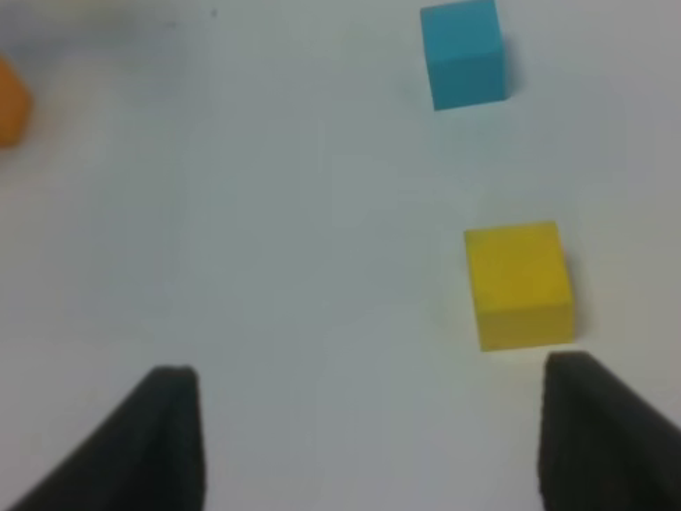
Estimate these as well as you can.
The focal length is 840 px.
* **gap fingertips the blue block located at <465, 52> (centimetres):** 33.4
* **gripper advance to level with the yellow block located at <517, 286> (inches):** 8.4
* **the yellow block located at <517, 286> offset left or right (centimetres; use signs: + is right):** 7.5
